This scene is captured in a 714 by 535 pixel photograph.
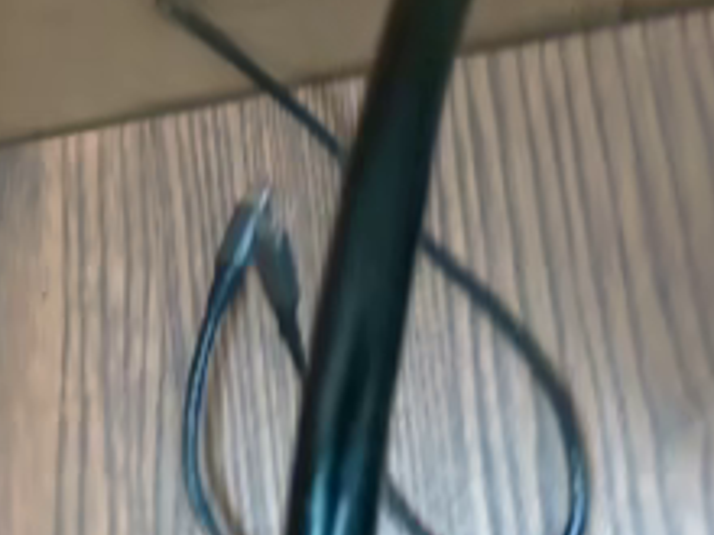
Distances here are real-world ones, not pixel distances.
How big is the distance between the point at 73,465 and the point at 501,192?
6.55 inches

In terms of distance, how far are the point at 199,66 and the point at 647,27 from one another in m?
0.134

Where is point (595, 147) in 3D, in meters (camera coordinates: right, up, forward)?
(0.071, 0.036, 0.319)

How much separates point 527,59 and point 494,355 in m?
0.091

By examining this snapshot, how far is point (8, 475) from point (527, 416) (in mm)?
175

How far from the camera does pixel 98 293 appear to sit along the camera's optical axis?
35.2cm

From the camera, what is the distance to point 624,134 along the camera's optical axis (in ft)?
1.041

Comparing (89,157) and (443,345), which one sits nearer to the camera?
(443,345)

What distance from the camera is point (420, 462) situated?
1.060 ft

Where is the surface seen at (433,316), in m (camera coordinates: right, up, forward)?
(0.023, -0.015, 0.326)

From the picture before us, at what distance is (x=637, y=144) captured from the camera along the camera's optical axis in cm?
31.6

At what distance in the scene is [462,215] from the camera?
0.326 meters

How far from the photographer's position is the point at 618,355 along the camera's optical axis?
12.31 inches

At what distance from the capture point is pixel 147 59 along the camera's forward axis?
29.0 cm

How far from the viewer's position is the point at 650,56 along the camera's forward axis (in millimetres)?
317

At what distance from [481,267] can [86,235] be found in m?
0.134

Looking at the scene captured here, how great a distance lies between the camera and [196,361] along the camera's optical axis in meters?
0.342

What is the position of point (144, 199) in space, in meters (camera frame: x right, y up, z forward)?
(-0.072, 0.023, 0.351)
